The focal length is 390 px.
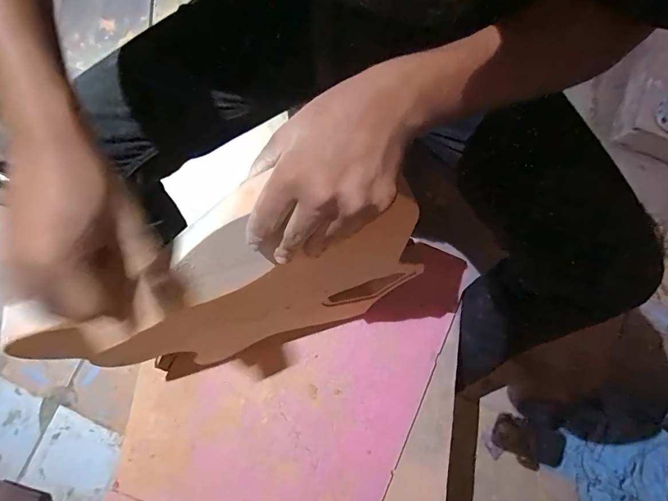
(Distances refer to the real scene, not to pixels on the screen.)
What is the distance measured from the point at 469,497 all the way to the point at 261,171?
0.937 metres

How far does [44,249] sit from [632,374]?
118.3cm

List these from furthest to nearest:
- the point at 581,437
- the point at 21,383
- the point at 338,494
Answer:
the point at 21,383, the point at 581,437, the point at 338,494

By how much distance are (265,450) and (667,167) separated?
120.9 centimetres

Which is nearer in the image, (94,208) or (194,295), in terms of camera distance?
(94,208)

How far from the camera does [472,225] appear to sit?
1.626 feet

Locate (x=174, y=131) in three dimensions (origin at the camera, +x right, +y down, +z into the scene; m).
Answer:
(-0.189, -0.142, 0.468)

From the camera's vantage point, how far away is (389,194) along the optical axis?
0.854 feet

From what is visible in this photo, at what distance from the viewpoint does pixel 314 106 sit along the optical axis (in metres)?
0.268

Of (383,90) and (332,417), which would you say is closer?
(383,90)

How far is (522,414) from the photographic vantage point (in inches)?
35.07

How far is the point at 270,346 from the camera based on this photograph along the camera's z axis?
1.826 feet

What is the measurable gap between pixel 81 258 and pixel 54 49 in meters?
0.143

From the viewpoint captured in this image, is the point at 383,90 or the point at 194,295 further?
the point at 194,295

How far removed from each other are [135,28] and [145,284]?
1146 mm

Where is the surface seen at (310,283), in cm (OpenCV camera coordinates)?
(-2.5, 3.6, 41.9)

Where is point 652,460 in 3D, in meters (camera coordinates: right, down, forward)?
(0.669, 0.442, 0.799)

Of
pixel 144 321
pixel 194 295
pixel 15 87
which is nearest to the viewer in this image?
pixel 15 87

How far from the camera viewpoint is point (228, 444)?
52.9 centimetres

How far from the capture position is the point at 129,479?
530 mm

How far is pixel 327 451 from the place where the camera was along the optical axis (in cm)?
52.2

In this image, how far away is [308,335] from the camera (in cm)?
55.8

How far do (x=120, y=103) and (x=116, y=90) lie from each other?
15 millimetres
